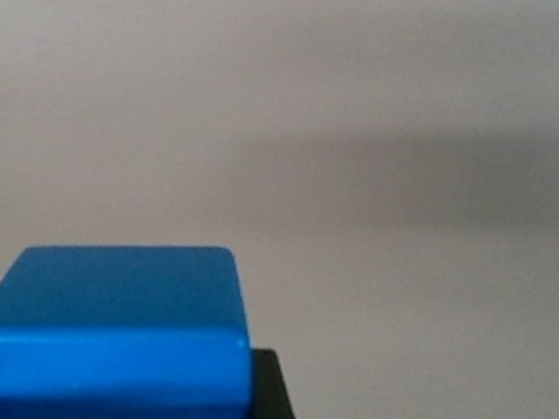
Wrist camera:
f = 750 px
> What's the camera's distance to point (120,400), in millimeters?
132
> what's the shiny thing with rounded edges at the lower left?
a blue block-like object
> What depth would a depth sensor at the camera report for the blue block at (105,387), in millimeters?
131
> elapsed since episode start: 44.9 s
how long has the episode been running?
It's been running for 44.9 s.
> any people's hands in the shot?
no, none visible
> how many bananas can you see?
zero
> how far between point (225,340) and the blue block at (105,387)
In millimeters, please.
22
